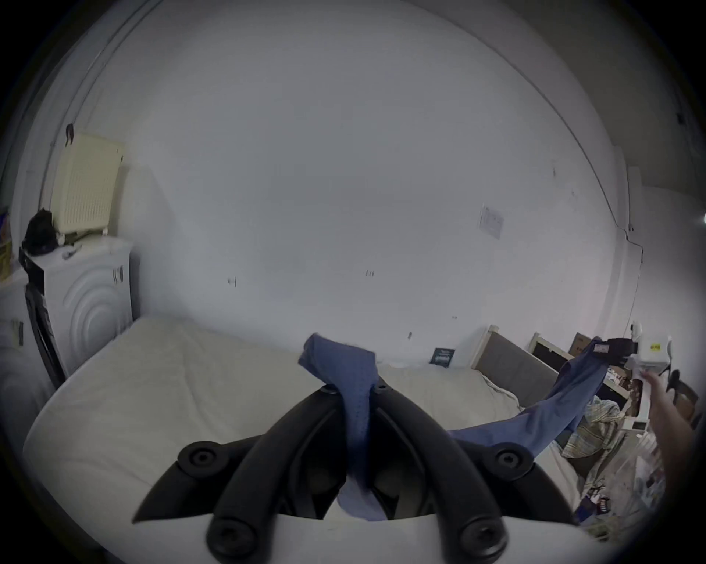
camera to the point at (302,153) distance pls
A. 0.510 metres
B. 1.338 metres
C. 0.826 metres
C
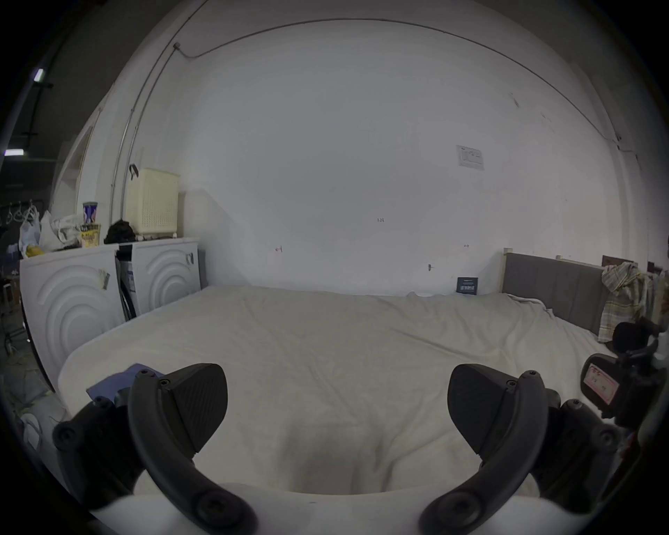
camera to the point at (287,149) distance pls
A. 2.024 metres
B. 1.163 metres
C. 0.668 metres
B
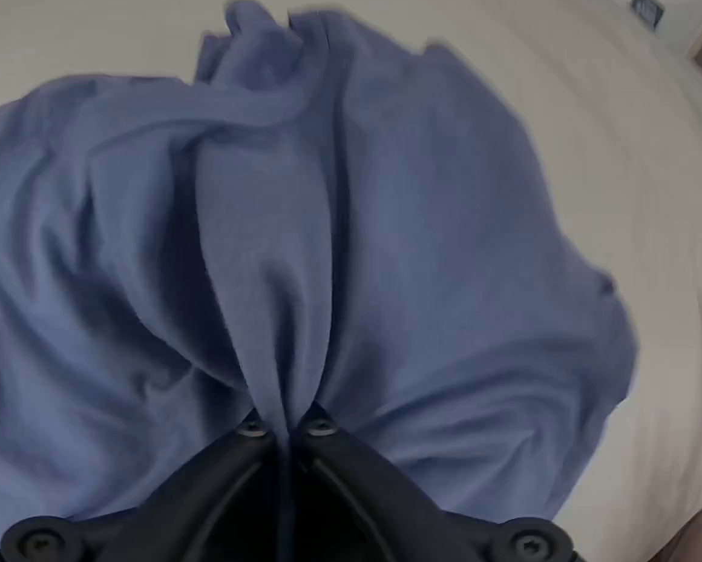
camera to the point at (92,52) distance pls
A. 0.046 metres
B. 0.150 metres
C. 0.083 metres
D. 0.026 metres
B
